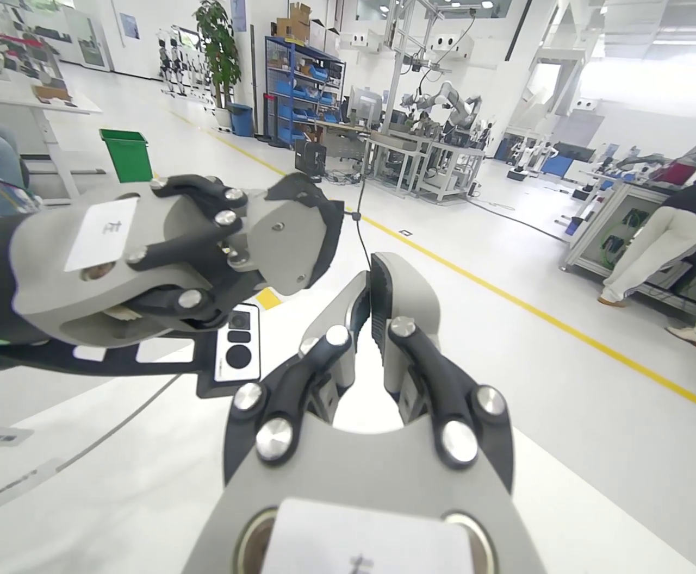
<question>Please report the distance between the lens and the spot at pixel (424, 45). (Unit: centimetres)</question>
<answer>The depth is 374.1 cm.</answer>
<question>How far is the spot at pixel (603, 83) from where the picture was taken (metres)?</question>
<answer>Around 4.770 m.</answer>
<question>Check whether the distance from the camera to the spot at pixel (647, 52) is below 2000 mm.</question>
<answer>No.</answer>
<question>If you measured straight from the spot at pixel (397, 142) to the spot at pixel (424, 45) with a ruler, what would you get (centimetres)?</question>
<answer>Close to 158.6 cm.</answer>
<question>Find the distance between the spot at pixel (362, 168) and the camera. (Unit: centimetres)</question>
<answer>393.5 cm from the camera.</answer>
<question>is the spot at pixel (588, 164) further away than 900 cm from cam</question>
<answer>No.</answer>
